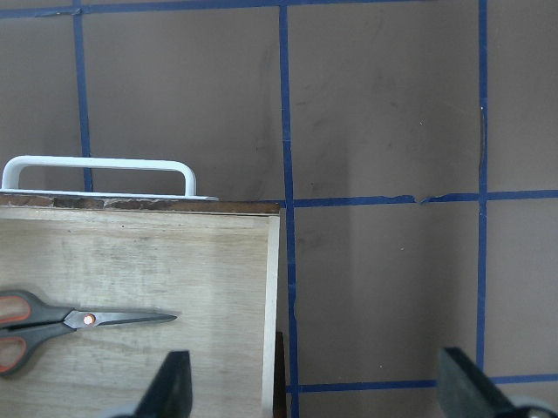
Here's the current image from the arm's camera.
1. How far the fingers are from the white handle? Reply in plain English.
The gap between the jaw tips and the white handle is about 0.322m.
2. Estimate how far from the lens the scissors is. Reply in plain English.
The distance from the camera to the scissors is 0.363m.
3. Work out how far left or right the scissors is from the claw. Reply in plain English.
With respect to the gripper tips, the lateral displacement of the scissors is 0.240m left.
